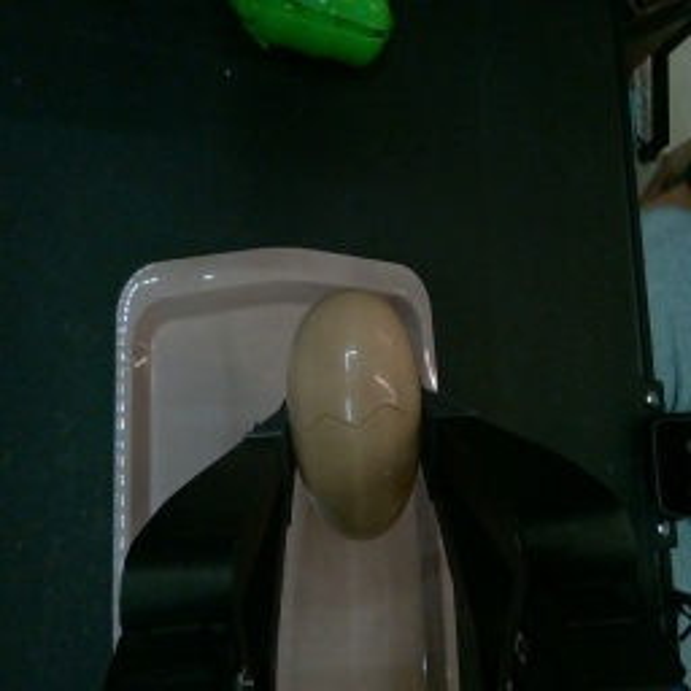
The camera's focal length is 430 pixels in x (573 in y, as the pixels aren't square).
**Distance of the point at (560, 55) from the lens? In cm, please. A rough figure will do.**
28 cm

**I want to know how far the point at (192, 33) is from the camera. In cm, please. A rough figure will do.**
22 cm

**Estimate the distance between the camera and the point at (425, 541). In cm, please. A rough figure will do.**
22 cm

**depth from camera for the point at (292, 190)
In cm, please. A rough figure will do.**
23 cm

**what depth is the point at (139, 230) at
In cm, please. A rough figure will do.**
21 cm

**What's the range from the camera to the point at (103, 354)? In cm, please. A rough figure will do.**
20 cm

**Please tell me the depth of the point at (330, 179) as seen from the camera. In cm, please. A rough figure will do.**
24 cm

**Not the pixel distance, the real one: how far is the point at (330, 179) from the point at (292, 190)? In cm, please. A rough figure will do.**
2 cm

